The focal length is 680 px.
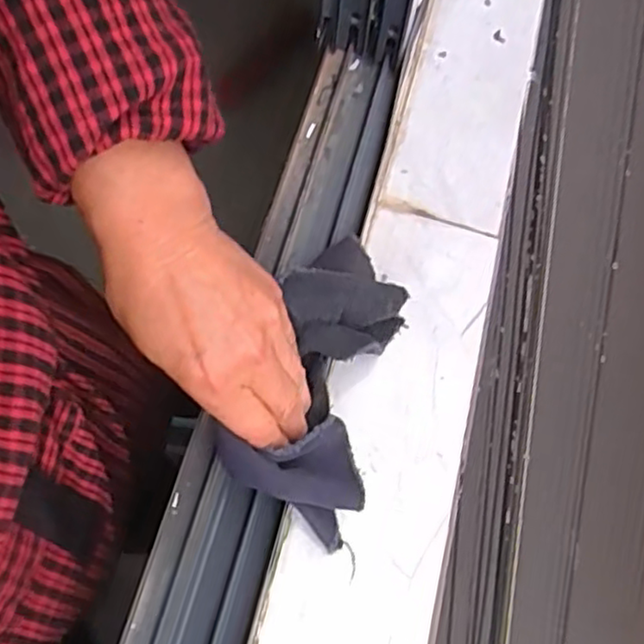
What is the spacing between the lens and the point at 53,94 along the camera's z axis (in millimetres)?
290

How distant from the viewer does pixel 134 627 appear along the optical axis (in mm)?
372

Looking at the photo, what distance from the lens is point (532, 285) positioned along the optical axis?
1.953 m

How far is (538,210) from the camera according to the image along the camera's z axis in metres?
1.991

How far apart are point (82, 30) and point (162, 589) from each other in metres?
0.293

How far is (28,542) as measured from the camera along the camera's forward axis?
1.245ft

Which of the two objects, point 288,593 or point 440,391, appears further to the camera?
point 440,391

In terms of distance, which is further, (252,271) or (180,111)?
(252,271)

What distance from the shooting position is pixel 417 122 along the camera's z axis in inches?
21.54

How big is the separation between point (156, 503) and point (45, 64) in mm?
938

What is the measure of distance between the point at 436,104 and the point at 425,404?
0.253 meters

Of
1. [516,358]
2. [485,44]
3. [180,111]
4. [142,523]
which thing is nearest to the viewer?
[180,111]

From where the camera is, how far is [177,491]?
0.400 m

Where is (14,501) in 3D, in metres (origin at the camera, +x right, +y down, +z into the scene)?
(-0.143, 0.083, 0.315)

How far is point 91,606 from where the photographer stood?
1.183 meters

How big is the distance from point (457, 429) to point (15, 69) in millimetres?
328

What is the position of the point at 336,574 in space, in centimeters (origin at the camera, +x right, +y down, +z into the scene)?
(0.9, 15.2, 40.8)

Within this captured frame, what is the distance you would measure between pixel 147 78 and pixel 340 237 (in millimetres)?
187

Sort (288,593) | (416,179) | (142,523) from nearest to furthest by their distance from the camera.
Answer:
(288,593) < (416,179) < (142,523)

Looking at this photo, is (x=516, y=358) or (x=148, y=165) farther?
(x=516, y=358)

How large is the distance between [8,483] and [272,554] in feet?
0.528

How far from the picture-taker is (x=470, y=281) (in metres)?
0.495

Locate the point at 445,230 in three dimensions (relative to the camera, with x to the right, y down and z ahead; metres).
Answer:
(0.093, -0.069, 0.508)
